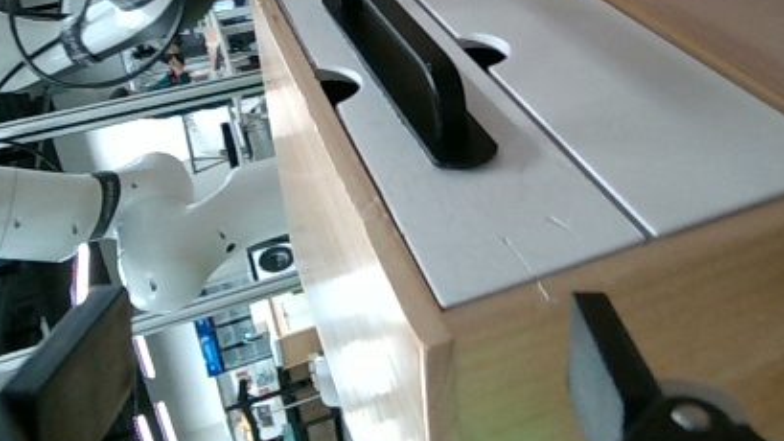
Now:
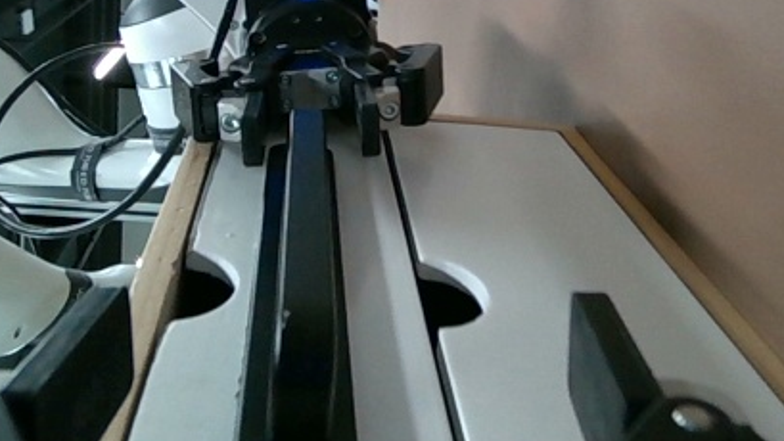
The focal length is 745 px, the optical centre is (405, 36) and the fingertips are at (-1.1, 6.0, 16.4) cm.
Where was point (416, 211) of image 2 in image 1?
[438, 10]
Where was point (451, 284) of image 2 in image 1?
[480, 47]
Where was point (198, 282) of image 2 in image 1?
[329, 86]
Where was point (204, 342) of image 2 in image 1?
[364, 107]
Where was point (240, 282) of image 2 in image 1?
[360, 76]
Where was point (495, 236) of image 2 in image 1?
[495, 11]
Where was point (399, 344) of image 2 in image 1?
[470, 79]
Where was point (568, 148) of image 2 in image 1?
out of view
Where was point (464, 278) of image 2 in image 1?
[488, 40]
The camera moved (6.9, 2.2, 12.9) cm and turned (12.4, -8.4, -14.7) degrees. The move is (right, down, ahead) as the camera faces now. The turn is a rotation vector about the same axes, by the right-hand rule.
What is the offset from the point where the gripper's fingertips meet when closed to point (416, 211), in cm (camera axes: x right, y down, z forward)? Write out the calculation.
In image 1: (438, 10)
Lens distortion: small
Without the rotation = (438, 10) rotated by (-12.4, 8.4, 14.7) degrees = (534, 196)
Parallax in x = 534 - 416 = 118 px
Pixels from centre = 534 - 405 = 129 px
Depth = (focal length * move right - pixels from centre * move ahead) / parallax = (745 * 6.9 - 129 * 12.9) / 118 = (5140.5 - 1664.1) / 118 = 3476.4 / 118 = 29.5 cm
Right of the camera = (x - centre x) * depth / focal length = (416 - 405) * 29.5 / 745 = 0.4 cm
Down from the camera = (y - centre y) * depth / focal length = (211 - 36) * 29.5 / 745 = 6.9 cm
Offset = (right, down, depth) - fingertips = (0.4, 6.9, 29.5) - (-1.1, 6.0, 16.4) = (1.5, 0.9, 13.1) cm
Between the fingers? no
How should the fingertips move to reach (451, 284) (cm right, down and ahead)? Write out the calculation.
In image 1: (480, 47)
Lens distortion: small
Without the rotation = (480, 47) rotated by (-12.4, 8.4, 14.7) degrees = (569, 247)
Parallax in x = 569 - 451 = 118 px
Pixels from centre = 569 - 405 = 164 px
Depth = (focal length * move right - pixels from centre * move ahead) / parallax = (745 * 6.9 - 164 * 12.9) / 118 = (5140.5 - 2115.6) / 118 = 3024.9 / 118 = 25.6 cm
Right of the camera = (x - centre x) * depth / focal length = (451 - 405) * 25.6 / 745 = 1.6 cm
Down from the camera = (y - centre y) * depth / focal length = (284 - 36) * 25.6 / 745 = 8.5 cm
Offset = (right, down, depth) - fingertips = (1.6, 8.5, 25.6) - (-1.1, 6.0, 16.4) = (2.7, 2.5, 9.2) cm
Between the fingers? no
